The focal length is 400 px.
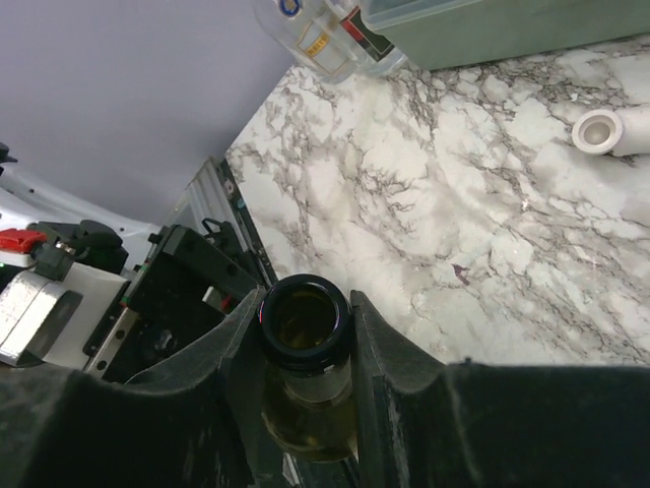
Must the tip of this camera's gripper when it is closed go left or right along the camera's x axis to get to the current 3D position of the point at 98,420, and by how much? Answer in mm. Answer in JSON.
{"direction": "left", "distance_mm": 20}

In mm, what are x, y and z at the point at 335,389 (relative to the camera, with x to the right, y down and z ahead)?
(3, 56, 155)

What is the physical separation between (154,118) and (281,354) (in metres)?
0.72

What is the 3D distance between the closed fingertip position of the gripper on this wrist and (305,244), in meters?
0.42

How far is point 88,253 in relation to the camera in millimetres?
333

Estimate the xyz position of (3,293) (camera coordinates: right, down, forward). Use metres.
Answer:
(-0.156, 0.022, 0.189)

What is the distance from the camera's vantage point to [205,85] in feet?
2.35

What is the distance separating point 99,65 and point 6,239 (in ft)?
1.82

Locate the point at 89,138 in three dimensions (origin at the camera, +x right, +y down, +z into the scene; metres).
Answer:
(-0.422, -0.191, 0.698)

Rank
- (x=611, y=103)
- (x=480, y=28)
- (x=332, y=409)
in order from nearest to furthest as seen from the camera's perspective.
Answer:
(x=332, y=409) < (x=611, y=103) < (x=480, y=28)

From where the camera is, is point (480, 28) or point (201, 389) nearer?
point (201, 389)

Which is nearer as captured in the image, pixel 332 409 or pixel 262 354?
pixel 262 354

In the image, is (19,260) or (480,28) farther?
(480,28)

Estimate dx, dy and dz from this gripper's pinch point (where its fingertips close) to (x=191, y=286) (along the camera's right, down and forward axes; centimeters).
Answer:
(-8.7, 0.7, 11.9)

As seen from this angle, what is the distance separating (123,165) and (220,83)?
243 millimetres

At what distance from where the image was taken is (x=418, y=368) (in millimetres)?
76

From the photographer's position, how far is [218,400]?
0.08m

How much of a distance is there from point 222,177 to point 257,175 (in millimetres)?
128

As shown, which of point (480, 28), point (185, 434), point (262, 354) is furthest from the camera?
point (480, 28)

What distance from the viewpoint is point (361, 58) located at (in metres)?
0.52

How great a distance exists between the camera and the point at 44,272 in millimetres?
197

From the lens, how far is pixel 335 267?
51.4 centimetres

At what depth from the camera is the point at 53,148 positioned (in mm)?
683

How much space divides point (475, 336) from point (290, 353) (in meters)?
0.30

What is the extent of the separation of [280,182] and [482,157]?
32.8cm

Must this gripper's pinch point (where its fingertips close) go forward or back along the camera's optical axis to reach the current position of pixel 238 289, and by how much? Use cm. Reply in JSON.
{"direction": "forward", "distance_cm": 12.1}

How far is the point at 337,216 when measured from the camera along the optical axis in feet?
1.77
